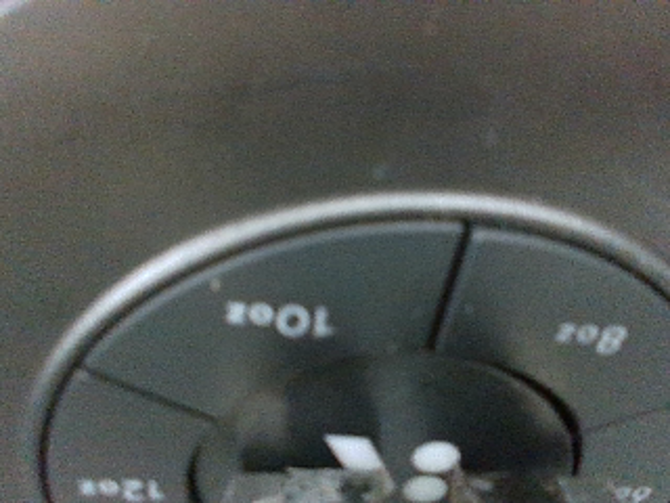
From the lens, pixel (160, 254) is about 0.05 meters away.
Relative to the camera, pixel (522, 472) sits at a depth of 0.07 meters.
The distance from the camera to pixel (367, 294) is 0.05 meters.
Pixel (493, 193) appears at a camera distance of 0.05 meters.
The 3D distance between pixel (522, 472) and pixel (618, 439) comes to 0.01 meters.
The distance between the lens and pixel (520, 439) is 0.06 meters.
